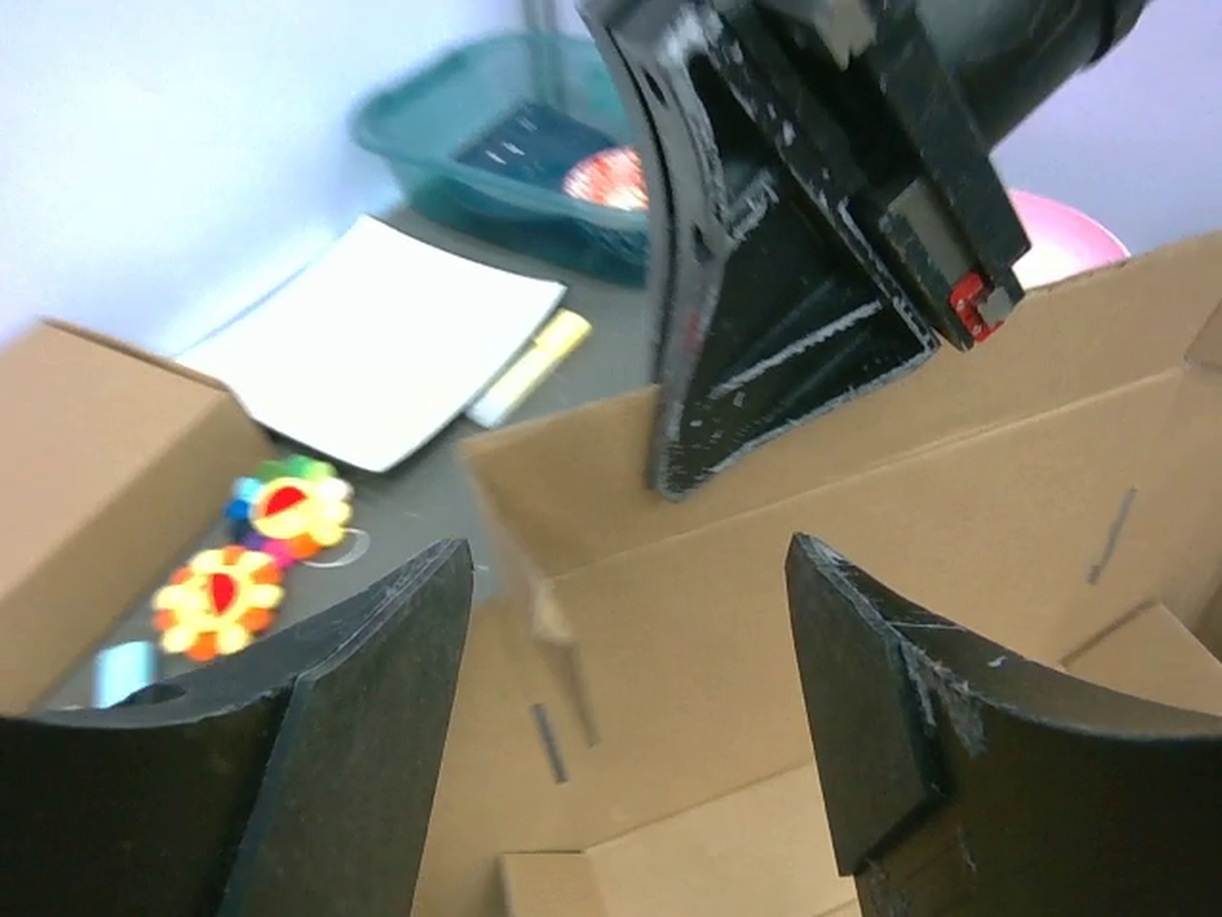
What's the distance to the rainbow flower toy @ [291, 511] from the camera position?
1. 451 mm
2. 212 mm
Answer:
1.
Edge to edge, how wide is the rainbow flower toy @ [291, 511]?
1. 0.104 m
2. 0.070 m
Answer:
2.
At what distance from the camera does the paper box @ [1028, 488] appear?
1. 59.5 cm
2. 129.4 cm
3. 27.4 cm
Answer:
3.
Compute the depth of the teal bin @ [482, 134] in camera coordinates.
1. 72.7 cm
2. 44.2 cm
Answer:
1.
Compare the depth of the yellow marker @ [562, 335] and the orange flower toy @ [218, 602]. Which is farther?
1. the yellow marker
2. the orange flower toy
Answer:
1.
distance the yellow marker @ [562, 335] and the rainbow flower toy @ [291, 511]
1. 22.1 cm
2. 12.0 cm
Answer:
1.
